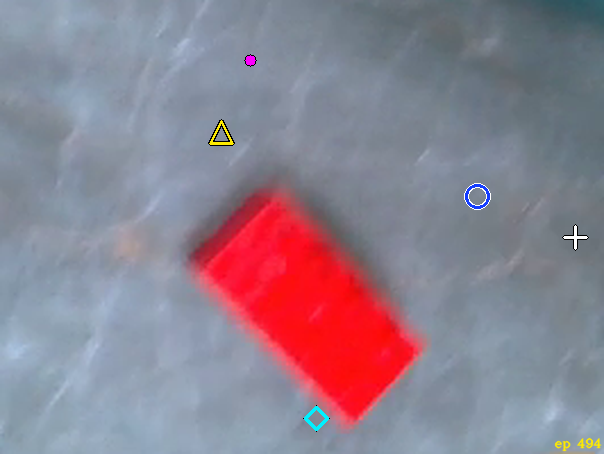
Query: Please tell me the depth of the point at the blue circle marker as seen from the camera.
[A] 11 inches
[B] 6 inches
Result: A
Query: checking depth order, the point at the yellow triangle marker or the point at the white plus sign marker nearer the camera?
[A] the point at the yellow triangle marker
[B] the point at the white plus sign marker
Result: A
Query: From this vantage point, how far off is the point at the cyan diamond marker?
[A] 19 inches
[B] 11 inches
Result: B
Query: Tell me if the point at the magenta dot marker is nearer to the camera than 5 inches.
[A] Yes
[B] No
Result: B
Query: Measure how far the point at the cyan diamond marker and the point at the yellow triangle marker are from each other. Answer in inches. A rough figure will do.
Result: 4 inches
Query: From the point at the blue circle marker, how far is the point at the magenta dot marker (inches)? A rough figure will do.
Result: 3 inches
